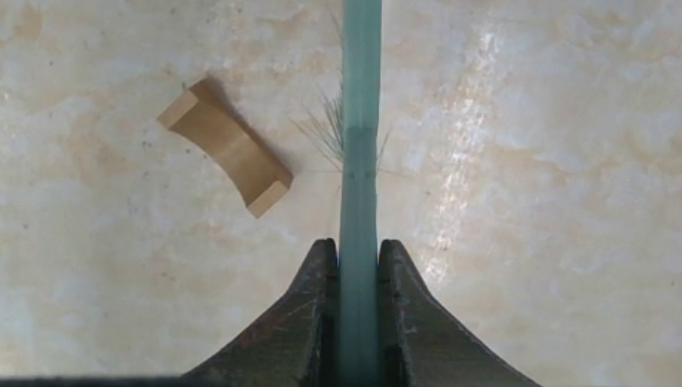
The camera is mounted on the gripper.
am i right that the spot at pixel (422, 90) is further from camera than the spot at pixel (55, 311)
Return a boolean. False
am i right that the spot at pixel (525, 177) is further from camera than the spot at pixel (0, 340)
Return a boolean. False
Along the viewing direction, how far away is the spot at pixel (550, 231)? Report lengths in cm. It's about 37.6 cm away.
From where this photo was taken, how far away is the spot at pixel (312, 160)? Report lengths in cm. About 37.0 cm.
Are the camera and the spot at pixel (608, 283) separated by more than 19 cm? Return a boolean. True
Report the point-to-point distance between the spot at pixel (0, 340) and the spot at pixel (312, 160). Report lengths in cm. Just about 23.4 cm.
